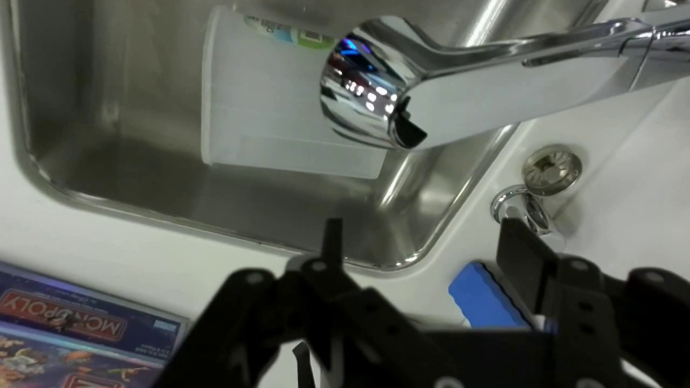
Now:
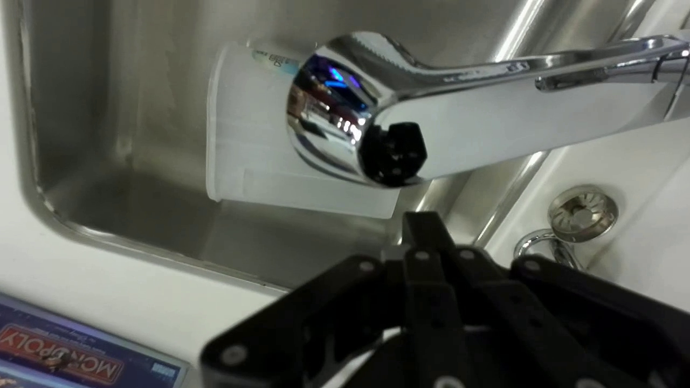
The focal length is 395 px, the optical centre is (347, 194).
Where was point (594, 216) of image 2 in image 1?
[561, 172]
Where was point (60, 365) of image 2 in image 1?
[66, 325]
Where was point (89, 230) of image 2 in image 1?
[86, 196]
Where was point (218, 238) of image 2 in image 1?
[211, 201]
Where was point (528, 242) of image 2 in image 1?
[503, 197]
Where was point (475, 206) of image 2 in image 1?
[455, 165]
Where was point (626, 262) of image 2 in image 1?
[586, 212]
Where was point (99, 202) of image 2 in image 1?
[92, 169]
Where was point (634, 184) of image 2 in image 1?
[596, 144]
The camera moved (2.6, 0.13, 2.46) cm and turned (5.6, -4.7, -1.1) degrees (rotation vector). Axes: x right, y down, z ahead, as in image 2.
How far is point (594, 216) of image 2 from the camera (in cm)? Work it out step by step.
Same point in image 1: (561, 172)
Lens distortion: small
With the camera's turn undone = (561, 172) rotated by (-5.6, 4.7, 1.1) degrees = (605, 215)
Disparity in x = 605 − 594 = 11 px
Pixels from centre = 605 − 347 = 258 px
Depth = (focal length × move right − pixels from centre × move ahead) / disparity = (395 × 2.6 − 258 × 2.46) / 11 = (1027 − 634.68) / 11 = 392.32 / 11 = 35.7 cm
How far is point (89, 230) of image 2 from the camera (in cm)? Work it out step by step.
Same point in image 1: (86, 196)
Lens distortion: small
With the camera's turn undone = (86, 196) rotated by (-5.6, 4.7, 1.1) degrees = (129, 229)
Disparity in x = 129 − 89 = 40 px
Pixels from centre = 129 − 347 = -218 px
Depth = (focal length × move right − pixels from centre × move ahead) / disparity = (395 × 2.6 − (-218) × 2.46) / 40 = (1027 − (-536.28)) / 40 = 1563.28 / 40 = 39.1 cm
